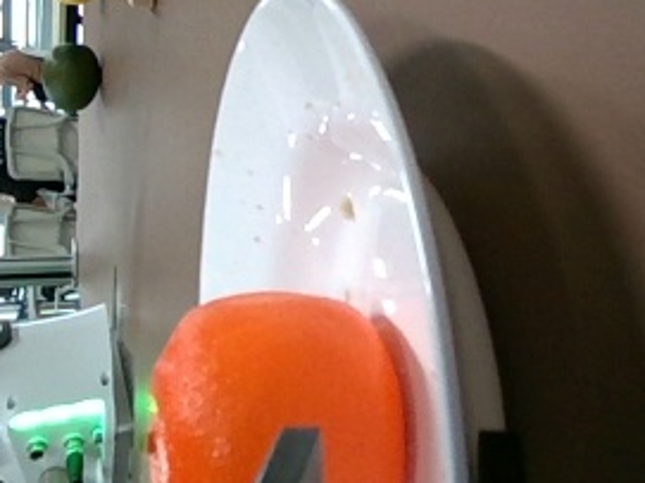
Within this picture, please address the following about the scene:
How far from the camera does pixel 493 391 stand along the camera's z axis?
0.562 ft

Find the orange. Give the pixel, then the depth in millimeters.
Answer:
(291, 408), 203 millimeters

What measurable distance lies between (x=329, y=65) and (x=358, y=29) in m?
0.058

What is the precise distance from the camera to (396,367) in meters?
0.216

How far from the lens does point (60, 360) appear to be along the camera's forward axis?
2.910ft

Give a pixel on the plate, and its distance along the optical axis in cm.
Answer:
[334, 174], 26.2 cm

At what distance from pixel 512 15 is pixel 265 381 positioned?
9.4 cm

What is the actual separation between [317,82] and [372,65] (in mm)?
74

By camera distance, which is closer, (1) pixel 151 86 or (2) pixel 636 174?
(2) pixel 636 174

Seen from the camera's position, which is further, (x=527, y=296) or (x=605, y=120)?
(x=527, y=296)

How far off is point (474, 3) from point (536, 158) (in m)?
0.045

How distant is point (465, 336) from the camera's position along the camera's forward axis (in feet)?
0.555

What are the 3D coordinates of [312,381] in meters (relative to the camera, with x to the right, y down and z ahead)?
(-0.001, 0.030, 0.205)

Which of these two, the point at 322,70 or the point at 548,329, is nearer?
the point at 548,329

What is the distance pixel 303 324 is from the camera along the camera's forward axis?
216 millimetres

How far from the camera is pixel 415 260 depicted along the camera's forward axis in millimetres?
218

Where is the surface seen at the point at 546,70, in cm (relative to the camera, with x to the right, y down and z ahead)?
(4.4, -3.4, 17.6)

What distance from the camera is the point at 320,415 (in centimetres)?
20.3

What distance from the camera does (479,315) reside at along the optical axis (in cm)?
17.8
